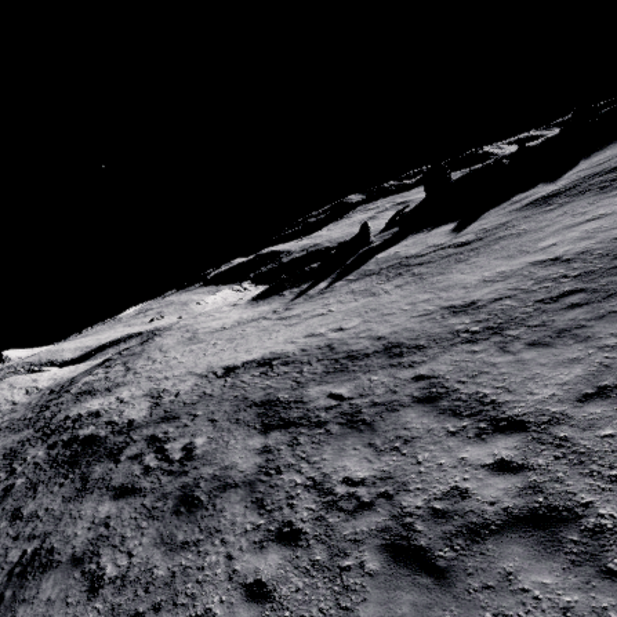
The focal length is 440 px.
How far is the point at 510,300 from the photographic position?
12.9 metres

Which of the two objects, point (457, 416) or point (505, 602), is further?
point (457, 416)

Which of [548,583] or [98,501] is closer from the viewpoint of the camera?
[548,583]

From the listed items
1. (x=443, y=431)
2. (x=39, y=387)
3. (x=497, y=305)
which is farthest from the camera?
(x=39, y=387)

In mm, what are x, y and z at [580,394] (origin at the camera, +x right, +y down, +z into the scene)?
(4560, 1454, 7128)

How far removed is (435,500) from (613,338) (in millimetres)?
4965

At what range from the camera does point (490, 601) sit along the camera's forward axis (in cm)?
460

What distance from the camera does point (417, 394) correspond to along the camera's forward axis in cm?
970

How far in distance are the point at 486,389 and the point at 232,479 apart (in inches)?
229

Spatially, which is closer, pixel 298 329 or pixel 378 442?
pixel 378 442

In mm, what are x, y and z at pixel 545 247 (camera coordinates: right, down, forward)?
(9146, -2278, 16678)

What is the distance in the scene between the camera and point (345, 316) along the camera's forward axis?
19973 millimetres

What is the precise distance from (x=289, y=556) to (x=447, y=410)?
4003 millimetres

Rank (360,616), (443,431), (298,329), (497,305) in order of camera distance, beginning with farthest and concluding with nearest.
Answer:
(298,329)
(497,305)
(443,431)
(360,616)

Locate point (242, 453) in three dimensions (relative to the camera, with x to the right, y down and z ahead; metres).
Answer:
(-1.61, 3.59, 10.77)

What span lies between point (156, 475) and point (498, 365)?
29.6 feet

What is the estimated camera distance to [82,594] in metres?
8.31

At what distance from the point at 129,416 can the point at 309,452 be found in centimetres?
1085

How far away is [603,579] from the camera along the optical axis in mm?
4226

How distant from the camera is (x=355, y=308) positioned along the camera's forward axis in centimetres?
2093

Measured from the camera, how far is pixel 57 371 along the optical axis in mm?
46508

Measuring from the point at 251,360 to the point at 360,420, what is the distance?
953cm

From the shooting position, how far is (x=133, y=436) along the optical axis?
15.1 m
